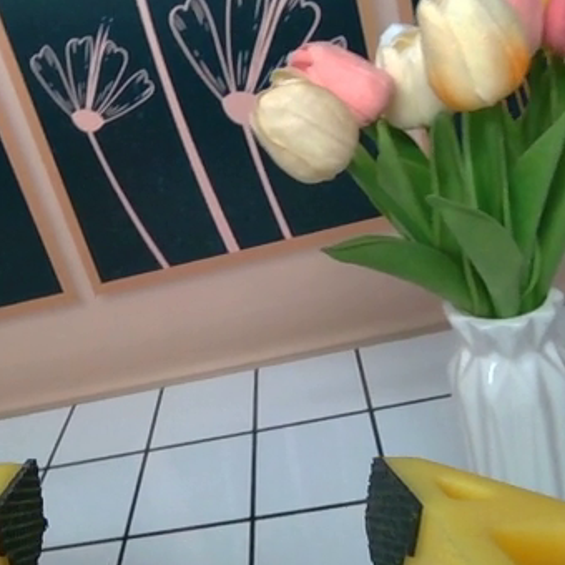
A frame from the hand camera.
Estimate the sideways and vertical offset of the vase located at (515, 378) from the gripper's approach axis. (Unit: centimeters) 15 cm right, then 11 cm down
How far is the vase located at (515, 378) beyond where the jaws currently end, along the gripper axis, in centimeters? 17 cm
